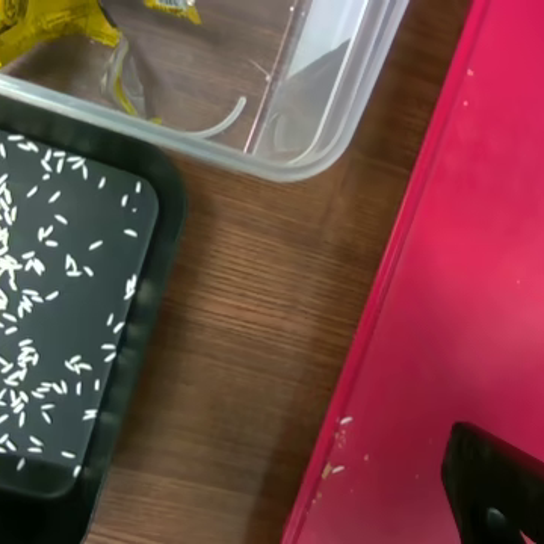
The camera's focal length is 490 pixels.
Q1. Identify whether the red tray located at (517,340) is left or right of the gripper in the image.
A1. Right.

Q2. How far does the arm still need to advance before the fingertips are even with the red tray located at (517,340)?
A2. Around 149 mm.

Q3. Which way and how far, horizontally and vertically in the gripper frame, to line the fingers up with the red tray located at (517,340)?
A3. 165 mm right, then 75 mm down.

